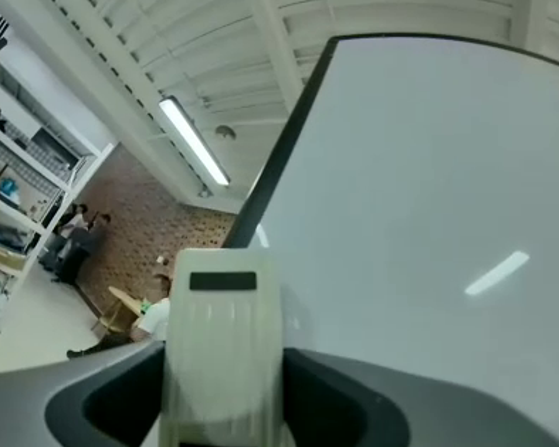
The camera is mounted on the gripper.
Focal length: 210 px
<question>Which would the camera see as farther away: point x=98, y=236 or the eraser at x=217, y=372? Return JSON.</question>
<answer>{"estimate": "point x=98, y=236"}</answer>
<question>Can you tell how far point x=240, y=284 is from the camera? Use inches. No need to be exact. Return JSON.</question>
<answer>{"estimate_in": 4}</answer>
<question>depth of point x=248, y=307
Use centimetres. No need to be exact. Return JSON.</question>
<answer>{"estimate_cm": 9}</answer>
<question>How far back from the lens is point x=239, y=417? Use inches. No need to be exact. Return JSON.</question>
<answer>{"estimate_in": 3}</answer>
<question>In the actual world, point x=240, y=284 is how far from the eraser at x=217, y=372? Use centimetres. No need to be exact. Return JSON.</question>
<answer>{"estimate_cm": 4}</answer>
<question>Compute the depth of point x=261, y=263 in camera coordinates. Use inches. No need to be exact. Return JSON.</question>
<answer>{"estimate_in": 4}</answer>
